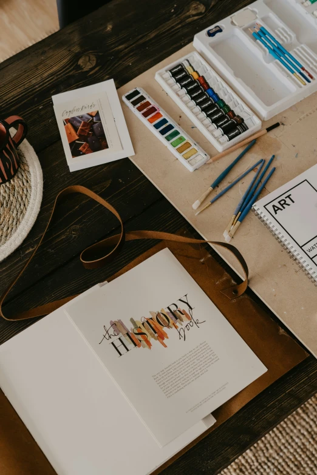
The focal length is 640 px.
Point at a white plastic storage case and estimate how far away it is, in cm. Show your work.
Pixel: (221, 93)
Opposite edges: (169, 65), (248, 136)
Span in the image = sqrt((248 - 169)^2 + (136 - 65)^2) = 106 px
Real span ≈ 21.2 cm
Depth = focal length * real span / span in the image = 640 * 21.2 / 106 = 128.0 cm
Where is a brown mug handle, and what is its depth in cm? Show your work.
Pixel: (20, 128)
Opposite edges: (14, 115), (21, 141)
Span in the image = sqrt((21 - 14)^2 + (141 - 115)^2) = 27 px
Real span ≈ 5.0 cm
Depth = focal length * real span / span in the image = 640 * 5.0 / 27 = 118.5 cm
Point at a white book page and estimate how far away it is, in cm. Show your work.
Pixel: (167, 347)
Opposite edges: (109, 283), (218, 405)
Span in the image = sqrt((218 - 109)^2 + (405 - 283)^2) = 164 px
Real span ≈ 28.8 cm
Depth = focal length * real span / span in the image = 640 * 28.8 / 164 = 112.4 cm
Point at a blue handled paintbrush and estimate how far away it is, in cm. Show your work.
Pixel: (242, 201)
Opposite edges: (223, 236), (264, 160)
Span in the image = sqrt((264 - 223)^2 + (236 - 160)^2) = 86 px
Real span ≈ 16.4 cm
Depth = focal length * real span / span in the image = 640 * 16.4 / 86 = 122.0 cm
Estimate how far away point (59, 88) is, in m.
1.327
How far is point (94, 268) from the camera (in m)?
1.197
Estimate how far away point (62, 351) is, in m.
1.134
